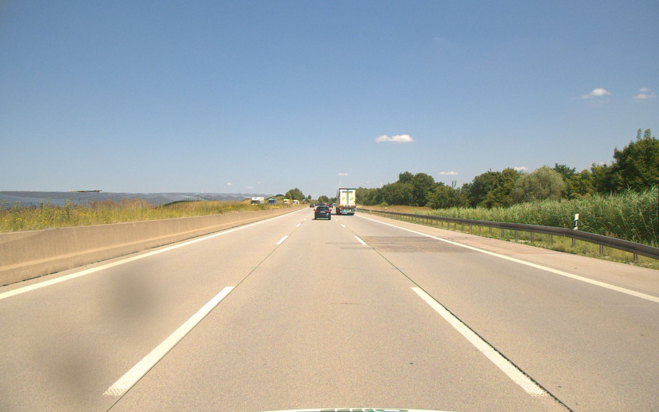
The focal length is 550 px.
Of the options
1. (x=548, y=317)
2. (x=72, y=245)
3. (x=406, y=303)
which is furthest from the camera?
(x=72, y=245)

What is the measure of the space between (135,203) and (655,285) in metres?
15.5

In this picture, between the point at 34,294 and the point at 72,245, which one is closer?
the point at 34,294

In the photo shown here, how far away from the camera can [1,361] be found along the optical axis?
17.9ft

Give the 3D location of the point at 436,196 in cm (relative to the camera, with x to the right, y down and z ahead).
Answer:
(1451, -77, 7939)

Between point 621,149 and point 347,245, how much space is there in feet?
166

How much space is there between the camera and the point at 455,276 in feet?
40.2

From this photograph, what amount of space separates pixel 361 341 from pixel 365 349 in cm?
39

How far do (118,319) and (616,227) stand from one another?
873 inches

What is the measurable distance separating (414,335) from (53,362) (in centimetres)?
391

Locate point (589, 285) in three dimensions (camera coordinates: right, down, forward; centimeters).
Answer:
(508, 157, 1105)

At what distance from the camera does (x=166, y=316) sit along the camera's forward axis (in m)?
7.57

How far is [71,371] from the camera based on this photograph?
16.6ft

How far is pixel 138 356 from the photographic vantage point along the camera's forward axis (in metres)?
5.57

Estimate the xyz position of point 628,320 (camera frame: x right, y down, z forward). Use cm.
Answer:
(405, 155, 764)

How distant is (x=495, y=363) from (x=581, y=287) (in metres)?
6.18

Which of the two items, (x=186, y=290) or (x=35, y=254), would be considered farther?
(x=35, y=254)

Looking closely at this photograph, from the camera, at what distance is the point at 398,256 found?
17097 mm

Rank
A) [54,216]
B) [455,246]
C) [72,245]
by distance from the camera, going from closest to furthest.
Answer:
[72,245]
[54,216]
[455,246]

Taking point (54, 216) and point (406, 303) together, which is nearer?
point (406, 303)

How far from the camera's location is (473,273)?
13.0m

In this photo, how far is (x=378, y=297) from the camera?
9334mm

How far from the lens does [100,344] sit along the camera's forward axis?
237 inches
